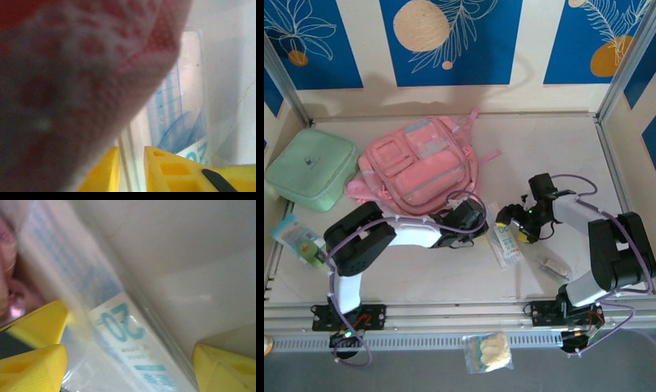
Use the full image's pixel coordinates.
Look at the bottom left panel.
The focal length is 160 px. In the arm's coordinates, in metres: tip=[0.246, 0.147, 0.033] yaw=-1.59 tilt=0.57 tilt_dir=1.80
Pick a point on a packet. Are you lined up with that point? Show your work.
Packet: pixel (120, 324)
Where the gripper would land: (144, 330)
Error right in the image ≈ -0.021 m
Error up in the image ≈ -0.004 m
Image right, in the arm's axes = (cos(yaw), sin(yaw)) = (cos(-1.59), sin(-1.59)) = (-0.019, -1.000)
Image up, in the arm's axes = (-sin(yaw), cos(yaw)) = (1.000, -0.019)
Move = error right × image right + error up × image up = -0.021 × (-0.019, -1.000) + (-0.004) × (1.000, -0.019) = (-0.004, 0.021) m
Goal = tip + move = (0.246, 0.147) + (-0.004, 0.021) = (0.242, 0.168) m
Distance to move = √((-0.004)² + 0.021²) = 0.021 m
Lined up (within 0.02 m)? 0.021 ≥ 0.02, so no
